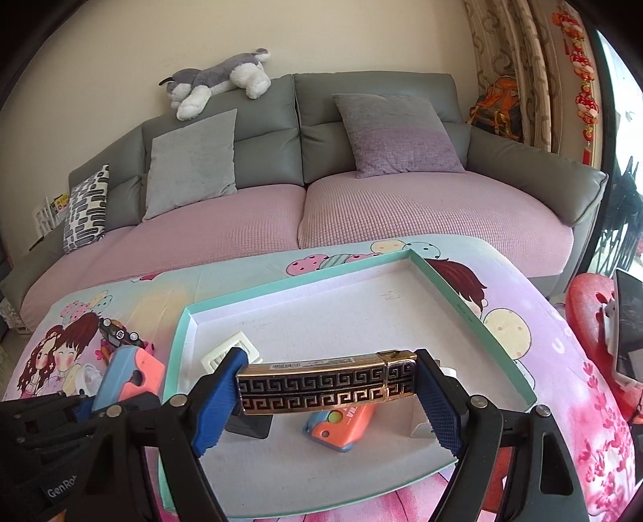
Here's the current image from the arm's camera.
**Give me the depth of the surface at (221, 353).**
203 millimetres

**What's the distance from my viewpoint to the gold key-pattern box at pixel (327, 387)?**
99 millimetres

**I need the depth offset of the surface at (232, 179) relative to the surface at (205, 294), please.**
445 millimetres

**The surface at (143, 302) is how far from the camera?**
332 millimetres

**In this picture, how far from the camera is the surface at (252, 191)?**
780 millimetres

**Distance of the surface at (383, 449) from the lens?**
148 millimetres

